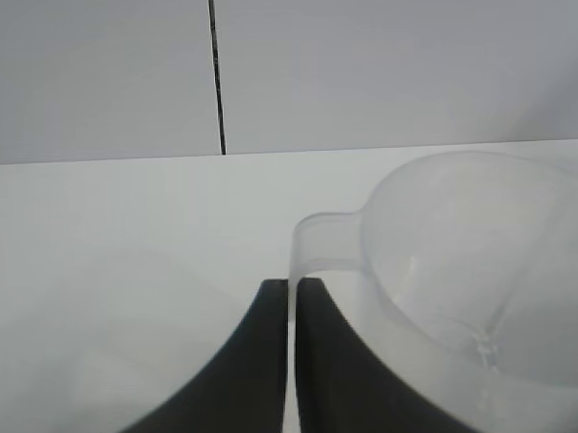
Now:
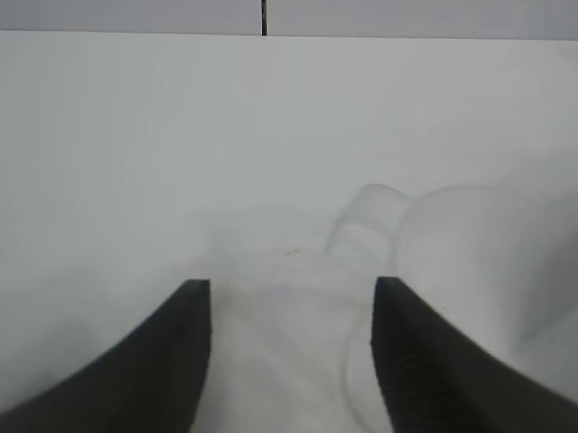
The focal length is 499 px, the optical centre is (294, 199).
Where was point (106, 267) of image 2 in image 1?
[92, 395]
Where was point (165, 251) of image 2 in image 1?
[143, 375]
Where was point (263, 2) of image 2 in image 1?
[220, 132]
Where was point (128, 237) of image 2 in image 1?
[110, 364]
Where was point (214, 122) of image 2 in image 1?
[182, 247]
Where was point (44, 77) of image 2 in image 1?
[30, 213]
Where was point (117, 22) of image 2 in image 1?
[93, 155]
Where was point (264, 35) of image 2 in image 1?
[224, 154]
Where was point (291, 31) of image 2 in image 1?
[246, 153]
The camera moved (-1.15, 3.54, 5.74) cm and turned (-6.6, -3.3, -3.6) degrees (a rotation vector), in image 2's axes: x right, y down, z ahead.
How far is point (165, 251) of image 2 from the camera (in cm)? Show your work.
Match in image 1: (143, 375)
Lens distortion: small
Without the rotation = (143, 375) rotated by (6.6, 3.3, 3.6) degrees = (170, 302)
Parallax in y = 302 - 251 = 51 px
Pixels from centre = 302 - 199 = 103 px
Depth = (focal length * move down - pixels from centre * move ahead) / parallax = (499 * 3.54 - 103 * 5.74) / 51 = (1766.46 - 591.22) / 51 = 1175.24 / 51 = 23.0 cm
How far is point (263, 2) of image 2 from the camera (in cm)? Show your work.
Match in image 1: (220, 132)
Lens distortion: small
Without the rotation = (220, 132) rotated by (6.6, 3.3, 3.6) degrees = (254, 69)
Parallax in y = 69 - 2 = 67 px
Pixels from centre = 69 - 199 = -130 px
Depth = (focal length * move down - pixels from centre * move ahead) / parallax = (499 * 3.54 - (-130) * 5.74) / 67 = (1766.46 - (-746.2)) / 67 = 2512.66 / 67 = 37.5 cm
